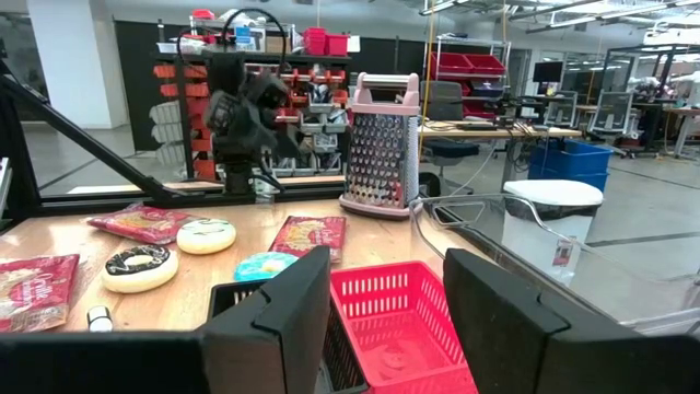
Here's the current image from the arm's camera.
- Euclidean distance, fingertips → the red basket at (x=389, y=300)?
- 11.5 inches.
